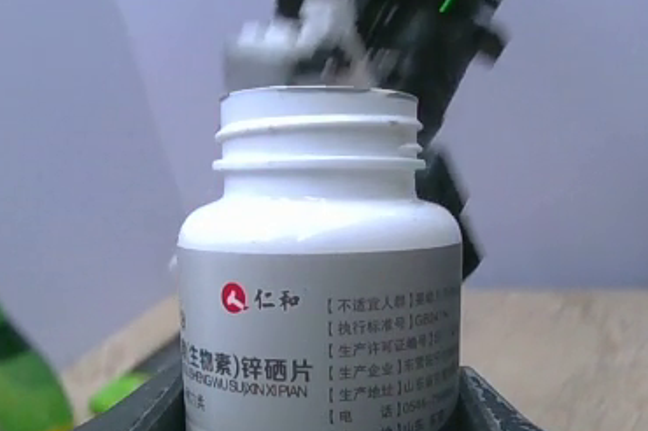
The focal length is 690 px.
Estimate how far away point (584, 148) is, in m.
0.745
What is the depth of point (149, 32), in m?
0.914
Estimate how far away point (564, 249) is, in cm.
80.3
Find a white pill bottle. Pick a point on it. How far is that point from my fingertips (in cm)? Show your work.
Where the fingertips would meet: at (327, 390), depth ≈ 14.8 cm
White pill bottle: at (321, 275), depth ≈ 10.0 cm
Ahead = object depth - fingertip depth = 10.0 - 14.8 = -4.8 cm
Right of the fingertips ≈ 0.2 cm
Down from the fingertips ≈ -2.5 cm
Straight-line distance = sqrt(ahead^2 + right^2 + down^2) = sqrt((-4.8)^2 + 0.2^2 + (-2.5)^2) = 5.4 cm
